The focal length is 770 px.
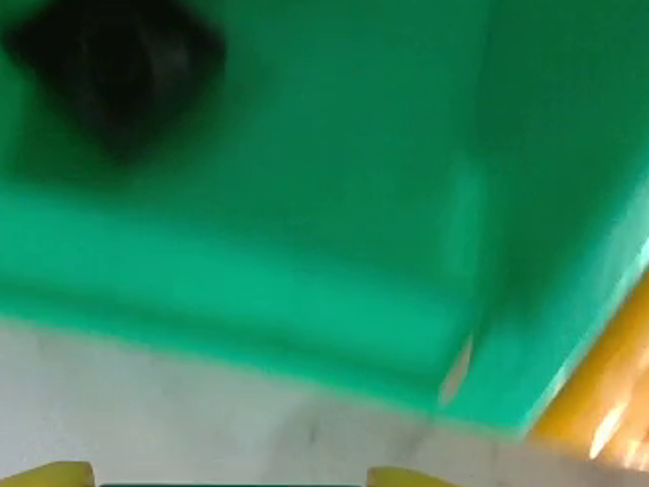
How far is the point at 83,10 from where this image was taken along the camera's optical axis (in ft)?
0.48

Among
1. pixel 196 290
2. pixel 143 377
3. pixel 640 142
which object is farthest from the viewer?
pixel 143 377

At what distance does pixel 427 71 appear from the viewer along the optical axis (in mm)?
179

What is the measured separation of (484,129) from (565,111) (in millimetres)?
40

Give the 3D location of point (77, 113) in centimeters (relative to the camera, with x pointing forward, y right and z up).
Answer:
(14.7, -4.8, 2.5)

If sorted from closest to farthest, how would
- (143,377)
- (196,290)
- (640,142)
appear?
(640,142)
(196,290)
(143,377)

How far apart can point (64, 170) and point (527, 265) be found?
95 mm

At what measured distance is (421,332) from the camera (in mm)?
126

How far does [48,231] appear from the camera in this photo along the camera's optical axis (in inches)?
4.59

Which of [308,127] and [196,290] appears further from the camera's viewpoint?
[308,127]

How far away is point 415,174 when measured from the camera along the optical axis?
17.4 centimetres

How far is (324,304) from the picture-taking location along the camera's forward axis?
124 millimetres

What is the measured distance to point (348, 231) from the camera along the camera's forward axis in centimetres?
16.9

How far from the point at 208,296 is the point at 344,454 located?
2.28 inches

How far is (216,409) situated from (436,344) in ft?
0.18

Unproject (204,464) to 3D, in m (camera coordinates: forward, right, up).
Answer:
(0.158, -0.025, -0.046)

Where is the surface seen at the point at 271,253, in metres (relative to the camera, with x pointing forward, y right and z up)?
(0.121, -0.009, -0.002)

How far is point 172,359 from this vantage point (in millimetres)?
161

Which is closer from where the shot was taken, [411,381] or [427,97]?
[411,381]

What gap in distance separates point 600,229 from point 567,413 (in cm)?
3.9

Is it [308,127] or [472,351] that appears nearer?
[472,351]

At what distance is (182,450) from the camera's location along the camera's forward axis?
0.518ft
